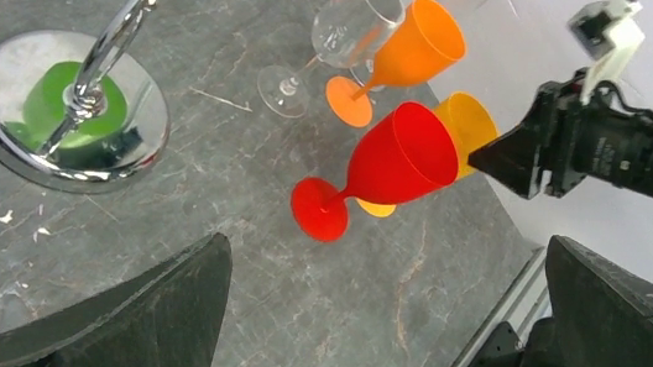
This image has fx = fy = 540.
How far should you strafe to line up with the red disc at 318,205, in metres? Answer: 0.083 m left.
Distance from the jaw tips to the red disc at 318,205 along the approach axis, in metres? Answer: About 0.272 m.
